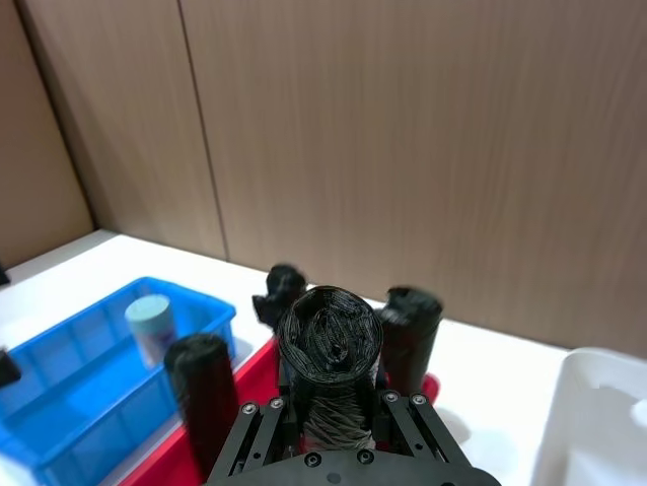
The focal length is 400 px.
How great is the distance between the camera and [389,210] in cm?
52.1

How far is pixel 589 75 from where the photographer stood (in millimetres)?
362

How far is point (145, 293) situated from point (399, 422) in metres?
0.500

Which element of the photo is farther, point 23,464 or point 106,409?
point 106,409

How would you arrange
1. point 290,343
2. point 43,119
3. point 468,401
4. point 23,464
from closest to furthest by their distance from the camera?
1. point 290,343
2. point 23,464
3. point 468,401
4. point 43,119

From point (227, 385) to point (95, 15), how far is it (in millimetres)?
637

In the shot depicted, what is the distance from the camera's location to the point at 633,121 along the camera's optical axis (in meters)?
0.361

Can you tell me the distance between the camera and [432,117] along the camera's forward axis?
0.445 m

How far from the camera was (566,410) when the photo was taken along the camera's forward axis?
0.336 m

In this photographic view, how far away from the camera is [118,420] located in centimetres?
36.4

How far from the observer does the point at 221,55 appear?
0.545m

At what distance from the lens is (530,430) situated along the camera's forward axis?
1.276ft

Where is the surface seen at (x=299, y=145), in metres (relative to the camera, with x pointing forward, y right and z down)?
(0.546, -0.033, -0.133)

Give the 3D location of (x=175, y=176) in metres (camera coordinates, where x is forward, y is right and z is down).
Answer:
(0.691, -0.256, -0.117)

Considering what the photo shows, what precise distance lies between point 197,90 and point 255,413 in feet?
1.843

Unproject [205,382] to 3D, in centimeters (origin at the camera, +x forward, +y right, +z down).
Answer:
(27.5, -8.2, 9.6)

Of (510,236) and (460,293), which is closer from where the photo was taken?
(510,236)

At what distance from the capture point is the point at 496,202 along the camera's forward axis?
0.451m

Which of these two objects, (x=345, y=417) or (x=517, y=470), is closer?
(x=345, y=417)

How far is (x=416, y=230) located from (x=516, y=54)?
0.223 metres

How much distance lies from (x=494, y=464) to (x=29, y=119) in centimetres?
90.0

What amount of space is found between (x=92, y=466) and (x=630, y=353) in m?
0.566

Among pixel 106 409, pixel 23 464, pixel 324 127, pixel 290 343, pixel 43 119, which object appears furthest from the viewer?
pixel 43 119
